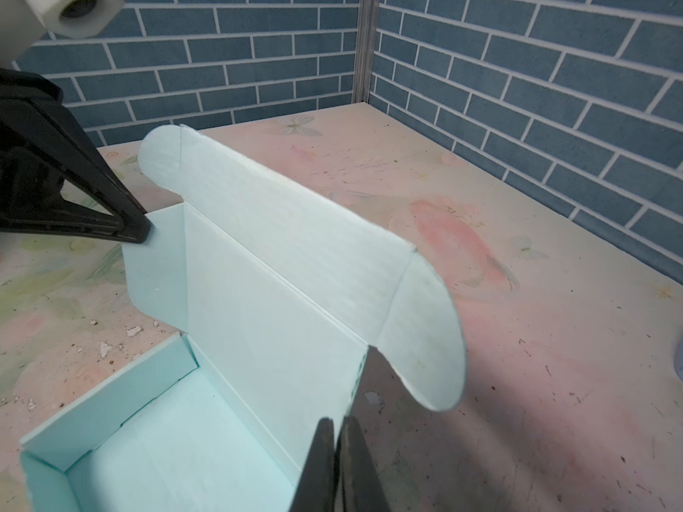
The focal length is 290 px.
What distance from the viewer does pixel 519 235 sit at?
40.7 centimetres

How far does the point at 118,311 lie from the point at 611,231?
64.0 cm

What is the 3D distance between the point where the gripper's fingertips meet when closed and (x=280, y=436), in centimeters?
9.8

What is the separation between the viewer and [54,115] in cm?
15.3

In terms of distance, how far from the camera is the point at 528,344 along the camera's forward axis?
286mm

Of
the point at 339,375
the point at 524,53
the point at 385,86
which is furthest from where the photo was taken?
the point at 385,86

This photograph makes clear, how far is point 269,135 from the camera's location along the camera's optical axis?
57.7cm

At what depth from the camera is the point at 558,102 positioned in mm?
446

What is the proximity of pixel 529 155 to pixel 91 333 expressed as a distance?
0.637 metres

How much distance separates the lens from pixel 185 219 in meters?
0.179

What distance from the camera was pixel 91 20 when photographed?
14.6 cm

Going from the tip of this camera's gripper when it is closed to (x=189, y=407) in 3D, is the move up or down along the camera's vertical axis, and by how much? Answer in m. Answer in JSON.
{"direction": "down", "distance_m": 0.056}

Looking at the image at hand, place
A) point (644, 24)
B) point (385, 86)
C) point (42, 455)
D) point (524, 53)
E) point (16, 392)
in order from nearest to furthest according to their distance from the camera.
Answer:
point (42, 455), point (16, 392), point (644, 24), point (524, 53), point (385, 86)

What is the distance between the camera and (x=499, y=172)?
0.552 m

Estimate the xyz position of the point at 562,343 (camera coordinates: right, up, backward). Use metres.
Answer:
(0.218, -0.081, -0.289)

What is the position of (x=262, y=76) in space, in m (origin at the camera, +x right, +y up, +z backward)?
(-0.175, 0.369, -0.647)

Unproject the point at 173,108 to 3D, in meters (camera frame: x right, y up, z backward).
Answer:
(-0.339, 0.278, -0.585)

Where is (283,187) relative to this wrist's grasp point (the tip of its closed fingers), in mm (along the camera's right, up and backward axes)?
(-21, 81, -32)

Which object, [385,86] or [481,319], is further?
[385,86]

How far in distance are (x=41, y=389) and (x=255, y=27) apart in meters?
0.647

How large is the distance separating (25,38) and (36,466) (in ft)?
0.743

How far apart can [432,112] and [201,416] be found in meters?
0.658

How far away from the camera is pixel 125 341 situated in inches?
9.98

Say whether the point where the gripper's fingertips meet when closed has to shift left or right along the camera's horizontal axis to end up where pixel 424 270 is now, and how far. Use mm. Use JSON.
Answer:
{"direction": "right", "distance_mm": 30}

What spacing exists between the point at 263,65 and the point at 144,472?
2.263ft

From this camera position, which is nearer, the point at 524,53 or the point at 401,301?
the point at 401,301

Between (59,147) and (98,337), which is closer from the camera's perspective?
(59,147)
